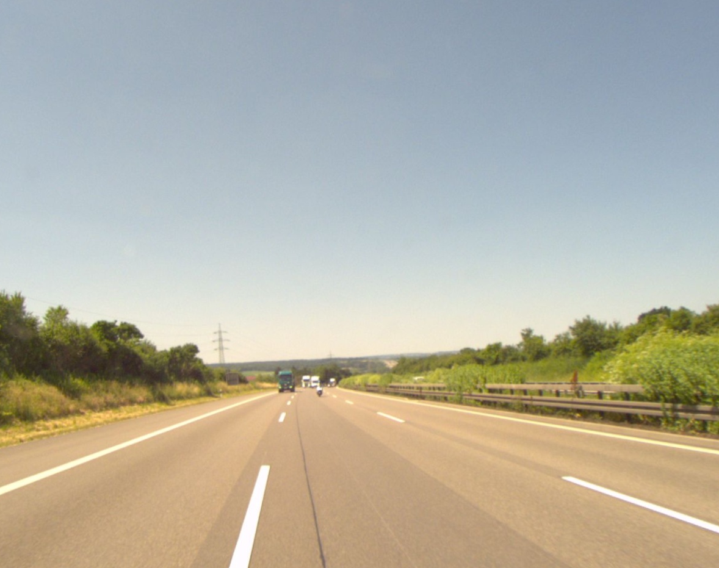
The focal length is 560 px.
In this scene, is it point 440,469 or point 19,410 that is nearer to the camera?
point 440,469

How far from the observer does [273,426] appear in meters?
19.8

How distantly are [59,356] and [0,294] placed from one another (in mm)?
7157

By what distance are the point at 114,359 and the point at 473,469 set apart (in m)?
40.4

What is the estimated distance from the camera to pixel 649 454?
1123 cm

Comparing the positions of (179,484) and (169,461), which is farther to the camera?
(169,461)

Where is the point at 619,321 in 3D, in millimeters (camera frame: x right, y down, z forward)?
(28526, 4761, 66185)

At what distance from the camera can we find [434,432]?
16345 mm

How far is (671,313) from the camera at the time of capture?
182ft

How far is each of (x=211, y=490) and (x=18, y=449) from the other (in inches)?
390

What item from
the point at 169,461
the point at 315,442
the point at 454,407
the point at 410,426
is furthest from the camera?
the point at 454,407

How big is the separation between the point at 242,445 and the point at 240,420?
9.95 metres

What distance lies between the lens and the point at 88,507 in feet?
22.9

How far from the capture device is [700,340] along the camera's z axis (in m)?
14.9

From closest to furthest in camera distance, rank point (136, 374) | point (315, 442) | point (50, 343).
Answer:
point (315, 442) → point (50, 343) → point (136, 374)

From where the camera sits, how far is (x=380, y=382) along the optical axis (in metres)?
57.6

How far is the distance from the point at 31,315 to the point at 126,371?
18.7 metres

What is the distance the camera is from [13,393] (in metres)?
22.7

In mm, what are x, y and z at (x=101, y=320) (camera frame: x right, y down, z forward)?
(-20625, 2866, 42109)

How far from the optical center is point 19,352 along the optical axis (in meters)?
28.8

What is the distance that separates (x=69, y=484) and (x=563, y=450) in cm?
990

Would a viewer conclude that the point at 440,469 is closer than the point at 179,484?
No

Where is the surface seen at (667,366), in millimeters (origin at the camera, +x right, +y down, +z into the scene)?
(6924, 2006, 13477)
